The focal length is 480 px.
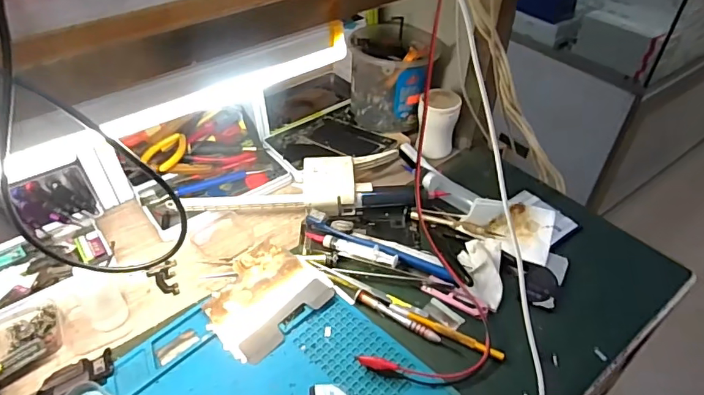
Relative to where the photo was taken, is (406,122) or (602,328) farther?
(406,122)

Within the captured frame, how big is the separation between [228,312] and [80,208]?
24.3cm

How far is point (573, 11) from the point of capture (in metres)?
1.149

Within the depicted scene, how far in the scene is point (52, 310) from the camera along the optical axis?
472 mm

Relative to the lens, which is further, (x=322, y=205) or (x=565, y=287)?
(x=322, y=205)

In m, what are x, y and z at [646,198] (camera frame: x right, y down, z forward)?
(1.098, 0.003, 1.789)

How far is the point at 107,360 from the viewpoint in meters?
0.442

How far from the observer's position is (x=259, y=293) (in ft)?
1.595

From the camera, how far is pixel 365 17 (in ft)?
2.245

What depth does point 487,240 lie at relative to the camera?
528 mm

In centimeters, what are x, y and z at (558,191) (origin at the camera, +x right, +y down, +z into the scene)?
(26.1, -0.7, 60.6)

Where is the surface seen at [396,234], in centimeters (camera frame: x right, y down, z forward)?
(5.2, 4.3, 55.7)

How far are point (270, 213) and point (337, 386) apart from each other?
23.6 centimetres

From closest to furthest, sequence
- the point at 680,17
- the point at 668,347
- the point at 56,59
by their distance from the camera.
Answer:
the point at 56,59 → the point at 680,17 → the point at 668,347

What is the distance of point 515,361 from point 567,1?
3.281 ft

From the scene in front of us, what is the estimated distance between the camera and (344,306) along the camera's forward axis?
48.4cm

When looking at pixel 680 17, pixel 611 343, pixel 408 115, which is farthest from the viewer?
pixel 680 17

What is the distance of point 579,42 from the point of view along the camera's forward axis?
113.6 centimetres

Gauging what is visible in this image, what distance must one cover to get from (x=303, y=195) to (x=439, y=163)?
208 millimetres

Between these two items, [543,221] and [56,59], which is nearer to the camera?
[56,59]

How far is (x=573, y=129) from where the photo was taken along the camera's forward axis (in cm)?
120.0

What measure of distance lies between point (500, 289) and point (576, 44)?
889 mm

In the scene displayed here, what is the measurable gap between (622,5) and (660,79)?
7.53 inches
